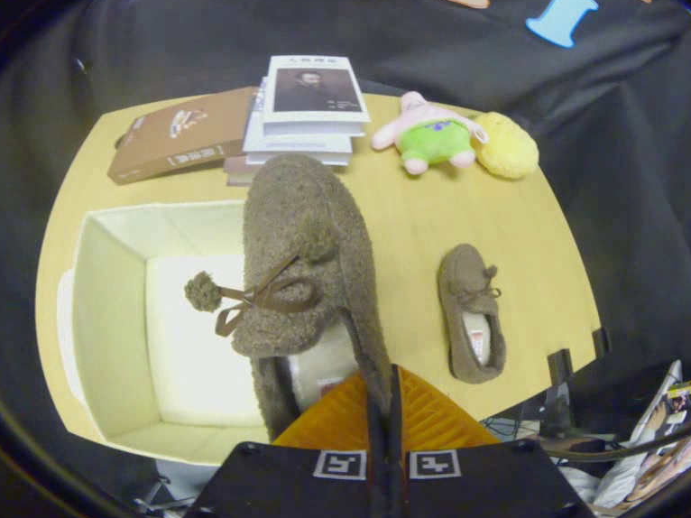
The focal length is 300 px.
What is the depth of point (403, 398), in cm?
10.9
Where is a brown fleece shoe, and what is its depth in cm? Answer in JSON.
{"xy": [467, 295], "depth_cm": 38.8}
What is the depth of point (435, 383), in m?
0.403
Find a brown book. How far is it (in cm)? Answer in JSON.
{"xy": [187, 135], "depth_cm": 36.7}
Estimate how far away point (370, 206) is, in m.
0.492
